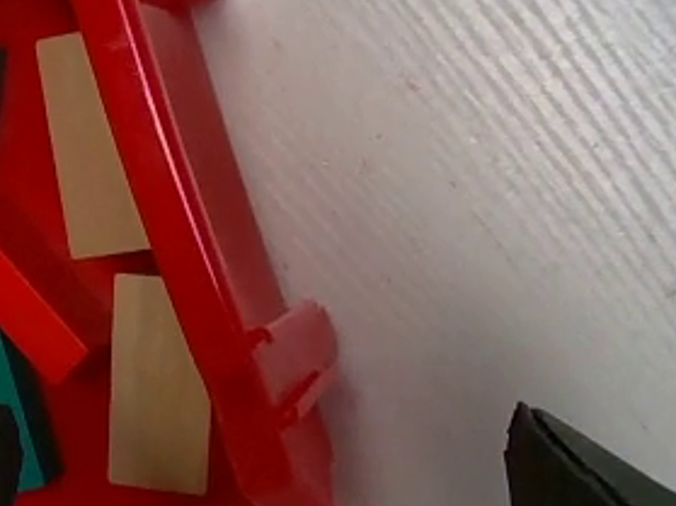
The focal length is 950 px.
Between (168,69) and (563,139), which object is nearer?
(168,69)

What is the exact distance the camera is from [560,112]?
224 millimetres

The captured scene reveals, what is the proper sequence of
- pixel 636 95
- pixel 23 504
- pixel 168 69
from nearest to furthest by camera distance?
pixel 168 69, pixel 636 95, pixel 23 504

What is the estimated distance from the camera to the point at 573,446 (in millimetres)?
125

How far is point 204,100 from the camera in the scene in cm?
22.4

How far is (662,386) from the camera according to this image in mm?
223

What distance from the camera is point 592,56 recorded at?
0.222 metres

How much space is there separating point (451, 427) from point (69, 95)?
119 mm

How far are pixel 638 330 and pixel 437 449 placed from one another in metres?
0.055

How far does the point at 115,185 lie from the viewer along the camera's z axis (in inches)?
8.36

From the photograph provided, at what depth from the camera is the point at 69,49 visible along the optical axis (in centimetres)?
20.9

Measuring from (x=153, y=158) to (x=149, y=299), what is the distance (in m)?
0.059

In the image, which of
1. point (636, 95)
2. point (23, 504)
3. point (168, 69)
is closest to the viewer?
point (168, 69)

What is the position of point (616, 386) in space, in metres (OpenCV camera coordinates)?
(0.066, 0.032, 0.225)

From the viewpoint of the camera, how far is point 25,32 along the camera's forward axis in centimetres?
23.5

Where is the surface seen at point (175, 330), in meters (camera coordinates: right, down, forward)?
(-0.037, 0.018, 0.213)

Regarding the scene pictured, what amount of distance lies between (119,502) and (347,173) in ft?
0.333

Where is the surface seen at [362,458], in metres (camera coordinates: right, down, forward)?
(0.006, 0.052, 0.235)

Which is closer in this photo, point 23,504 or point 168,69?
point 168,69

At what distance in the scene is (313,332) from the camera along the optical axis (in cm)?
21.5

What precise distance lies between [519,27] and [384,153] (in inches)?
1.66
